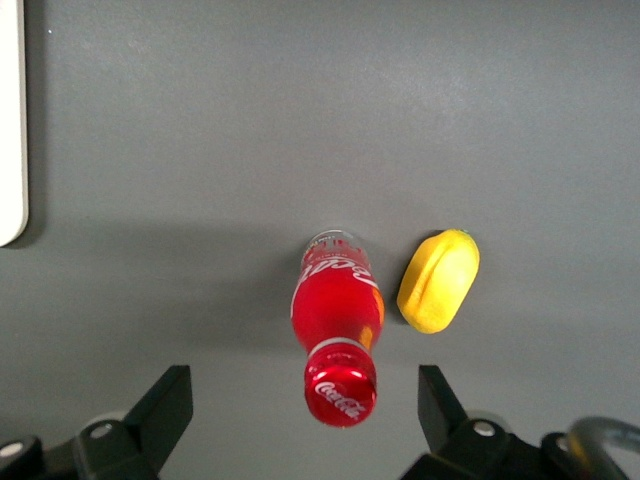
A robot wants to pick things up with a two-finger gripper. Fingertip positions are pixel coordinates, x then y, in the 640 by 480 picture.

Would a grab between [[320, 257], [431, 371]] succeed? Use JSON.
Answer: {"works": false, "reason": "slips"}

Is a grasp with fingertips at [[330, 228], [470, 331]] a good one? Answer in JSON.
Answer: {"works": false, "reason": "misses"}

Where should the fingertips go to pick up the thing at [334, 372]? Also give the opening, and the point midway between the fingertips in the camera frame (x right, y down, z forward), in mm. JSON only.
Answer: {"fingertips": [[279, 340], [396, 331]], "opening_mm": 50, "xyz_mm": [6, 41, 163]}

